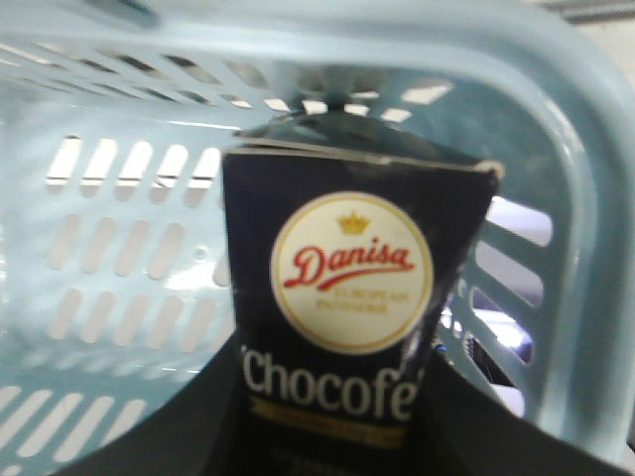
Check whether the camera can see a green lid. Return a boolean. false
Point to the cookies, then give the depth in meters. Not visible? Then just say 'n/a'. <342, 328>, 0.071m
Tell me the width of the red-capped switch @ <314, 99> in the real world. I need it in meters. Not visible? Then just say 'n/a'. n/a
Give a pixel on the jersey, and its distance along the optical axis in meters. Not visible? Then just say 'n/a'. n/a
